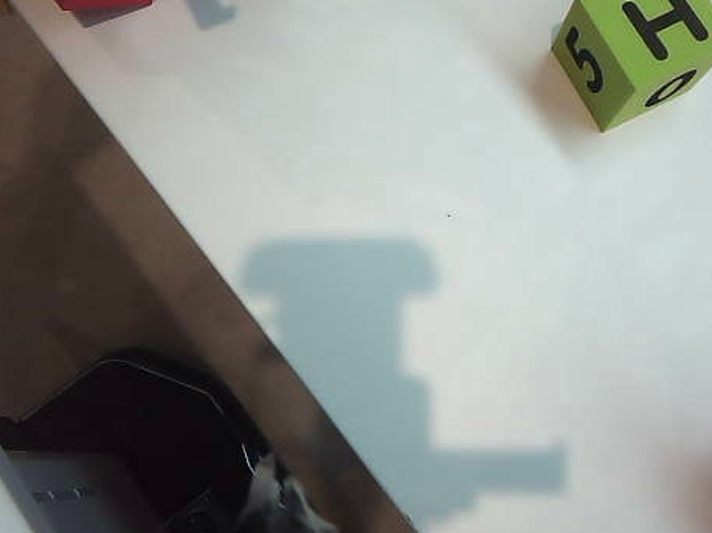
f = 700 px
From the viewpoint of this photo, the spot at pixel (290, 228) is 34.5 cm away.
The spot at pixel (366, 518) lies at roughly 102.9 cm from the camera.
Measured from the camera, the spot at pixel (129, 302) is 110.4 cm away.
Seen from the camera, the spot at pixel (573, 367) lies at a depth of 32.9 cm.
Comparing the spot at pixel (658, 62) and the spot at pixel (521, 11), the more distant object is the spot at pixel (521, 11).
